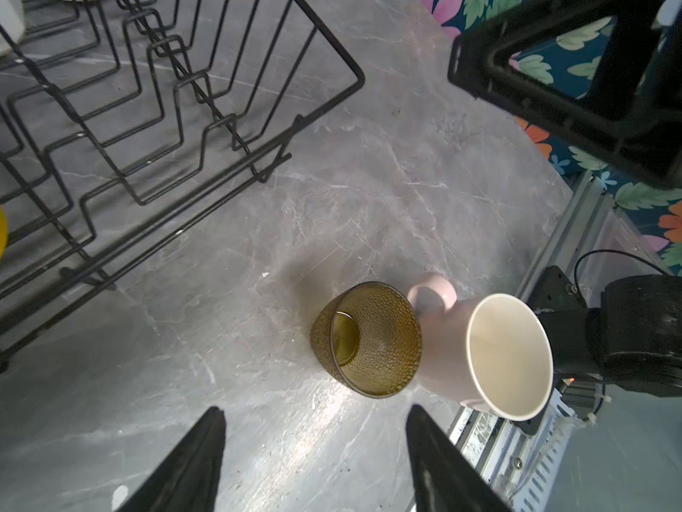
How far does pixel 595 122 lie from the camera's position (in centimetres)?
9.0

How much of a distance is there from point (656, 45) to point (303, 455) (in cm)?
28.0

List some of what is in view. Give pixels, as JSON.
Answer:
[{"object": "olive glass", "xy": [367, 342]}]

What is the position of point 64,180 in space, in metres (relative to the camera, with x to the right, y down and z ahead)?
(-0.215, -0.055, 0.206)

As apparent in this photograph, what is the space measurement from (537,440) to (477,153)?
33.6 cm

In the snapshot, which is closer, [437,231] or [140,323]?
[140,323]

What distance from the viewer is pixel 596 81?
0.300 ft

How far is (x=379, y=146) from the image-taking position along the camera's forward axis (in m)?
0.349

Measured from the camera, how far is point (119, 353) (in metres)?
0.198

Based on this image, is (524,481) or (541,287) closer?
(524,481)

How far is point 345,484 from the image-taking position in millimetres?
241

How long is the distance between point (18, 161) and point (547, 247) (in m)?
0.579

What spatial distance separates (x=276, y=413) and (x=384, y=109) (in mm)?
343

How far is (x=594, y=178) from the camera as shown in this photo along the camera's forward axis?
50.7cm

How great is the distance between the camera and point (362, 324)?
271mm

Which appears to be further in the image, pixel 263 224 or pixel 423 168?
pixel 423 168

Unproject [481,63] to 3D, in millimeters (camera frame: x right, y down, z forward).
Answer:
(47, -61, 101)

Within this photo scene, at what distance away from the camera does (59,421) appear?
177mm
